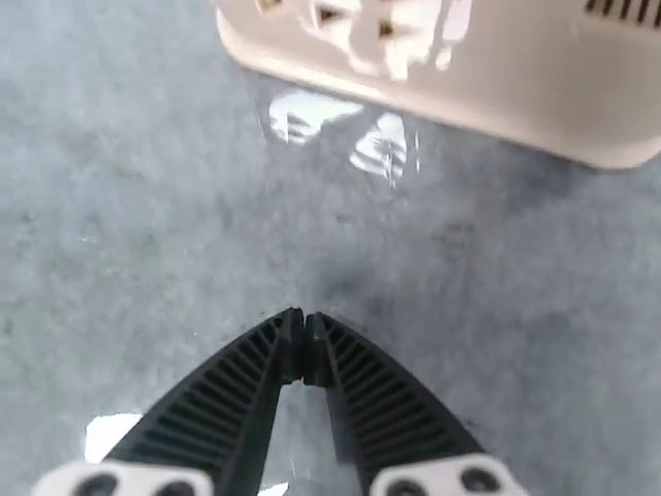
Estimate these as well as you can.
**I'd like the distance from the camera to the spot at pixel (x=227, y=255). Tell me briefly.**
5.7 inches, roughly.

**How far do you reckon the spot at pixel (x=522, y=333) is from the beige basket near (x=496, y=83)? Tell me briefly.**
Close to 2.9 inches.

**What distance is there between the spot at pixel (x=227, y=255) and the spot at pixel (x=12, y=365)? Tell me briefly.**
About 2.9 inches apart.

